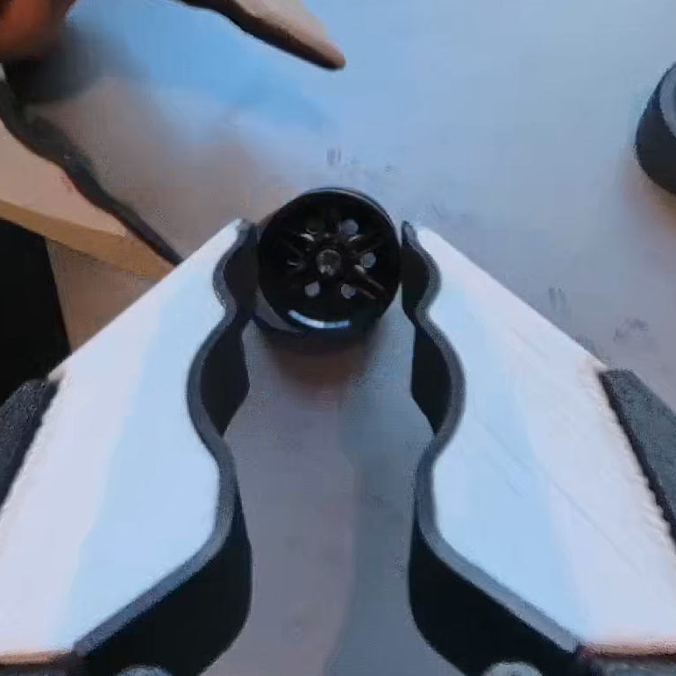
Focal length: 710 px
**Question:** Please tell me the depth of the surface at (419,600) as seen from the camera. I need it in cm.
**Answer:** 7.7 centimetres

**Question:** Depth estimate for the surface at (500,373), please. I need it in cm.
**Answer:** 9.7 centimetres

**Question:** camera to the surface at (64,205) distance pls
I need it in cm.
**Answer:** 17.3 centimetres

**Question:** how far away is the surface at (53,530) from the camera in this shot
I need it in cm.
**Answer:** 7.4 centimetres

